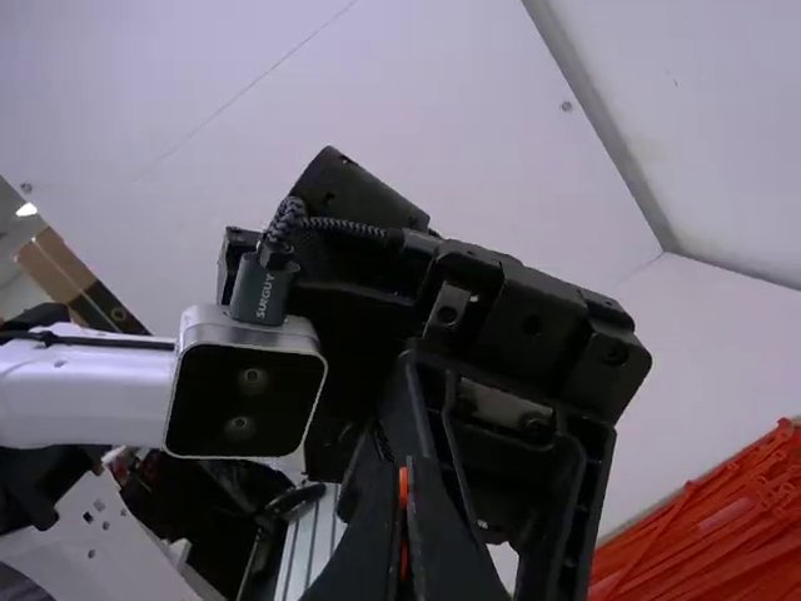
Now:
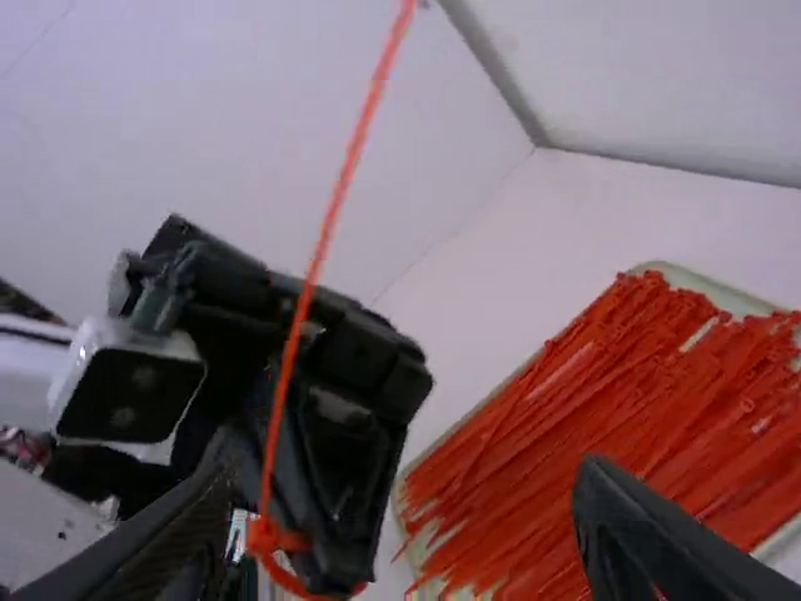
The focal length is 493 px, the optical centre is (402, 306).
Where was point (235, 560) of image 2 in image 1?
out of view
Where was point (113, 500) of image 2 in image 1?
[185, 542]
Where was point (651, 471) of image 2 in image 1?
out of view
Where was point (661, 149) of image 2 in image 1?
out of view
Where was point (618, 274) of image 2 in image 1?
[782, 420]
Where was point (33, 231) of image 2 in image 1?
[172, 283]
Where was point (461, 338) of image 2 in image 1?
hidden
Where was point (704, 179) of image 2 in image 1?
out of view
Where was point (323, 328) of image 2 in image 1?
moved
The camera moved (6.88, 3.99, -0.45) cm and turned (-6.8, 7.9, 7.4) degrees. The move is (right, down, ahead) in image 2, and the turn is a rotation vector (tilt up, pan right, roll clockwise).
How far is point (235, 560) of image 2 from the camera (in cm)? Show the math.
Match in image 1: out of view, so can't triangulate
Depth ≈ 55.3 cm
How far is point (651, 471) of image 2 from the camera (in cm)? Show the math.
Match in image 1: out of view, so can't triangulate
Depth ≈ 36.0 cm
